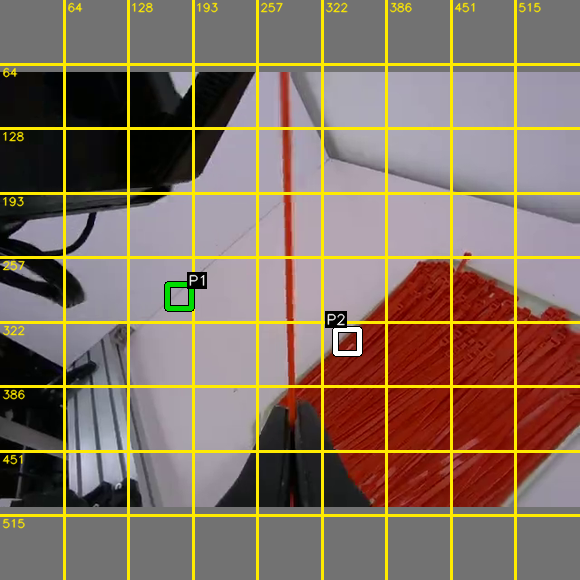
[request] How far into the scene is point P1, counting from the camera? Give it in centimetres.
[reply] Roughly 79.8 cm
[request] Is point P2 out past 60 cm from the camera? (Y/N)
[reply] N
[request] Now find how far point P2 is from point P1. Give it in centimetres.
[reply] Roughly 44.7 cm
